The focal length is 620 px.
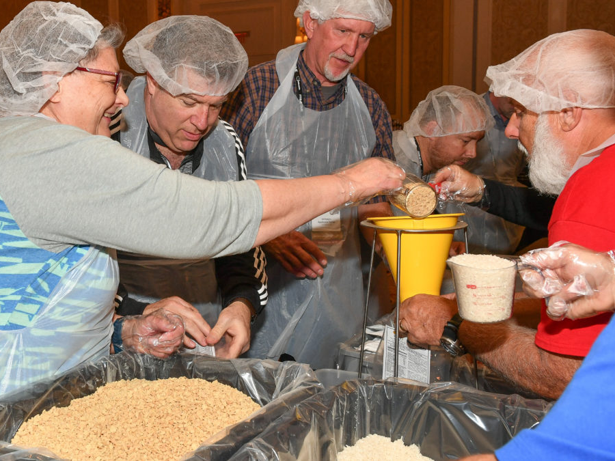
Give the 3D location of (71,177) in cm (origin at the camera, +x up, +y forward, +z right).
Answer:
(9, 99, -38)

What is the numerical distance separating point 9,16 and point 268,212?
6087 millimetres

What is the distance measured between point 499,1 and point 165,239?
4.43m

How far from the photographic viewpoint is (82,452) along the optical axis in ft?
3.36

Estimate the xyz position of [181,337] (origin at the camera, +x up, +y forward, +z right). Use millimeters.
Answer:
(-233, 1355, -275)

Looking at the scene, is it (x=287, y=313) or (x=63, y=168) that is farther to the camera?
(x=287, y=313)

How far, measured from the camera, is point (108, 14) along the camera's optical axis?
6074 mm

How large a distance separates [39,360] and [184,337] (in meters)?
0.37

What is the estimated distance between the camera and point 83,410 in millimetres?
1154

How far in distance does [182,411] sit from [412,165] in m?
1.83

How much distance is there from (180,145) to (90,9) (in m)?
5.00

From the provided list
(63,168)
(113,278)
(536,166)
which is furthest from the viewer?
(536,166)

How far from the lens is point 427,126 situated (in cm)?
273

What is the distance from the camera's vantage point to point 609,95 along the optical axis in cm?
128

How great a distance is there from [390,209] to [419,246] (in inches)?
34.7

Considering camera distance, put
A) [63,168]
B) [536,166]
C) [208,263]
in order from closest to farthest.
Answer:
[63,168]
[536,166]
[208,263]

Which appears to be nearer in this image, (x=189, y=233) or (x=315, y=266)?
(x=189, y=233)

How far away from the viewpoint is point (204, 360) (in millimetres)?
1320

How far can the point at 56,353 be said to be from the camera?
117cm

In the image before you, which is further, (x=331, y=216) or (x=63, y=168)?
(x=331, y=216)

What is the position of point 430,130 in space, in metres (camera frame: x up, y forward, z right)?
(0.43, 2.72, 0.53)

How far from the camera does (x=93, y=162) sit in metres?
1.00

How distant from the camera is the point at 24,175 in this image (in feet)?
3.28
